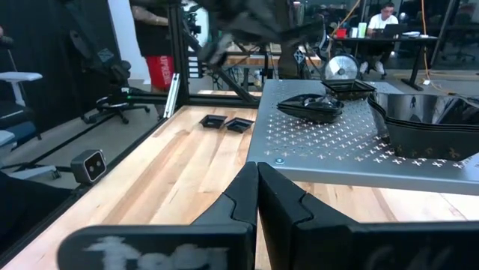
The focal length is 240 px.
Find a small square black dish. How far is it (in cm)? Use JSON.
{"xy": [212, 122], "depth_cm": 65.2}
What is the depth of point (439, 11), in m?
3.634
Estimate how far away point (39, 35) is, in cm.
218.0
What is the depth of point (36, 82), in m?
2.208
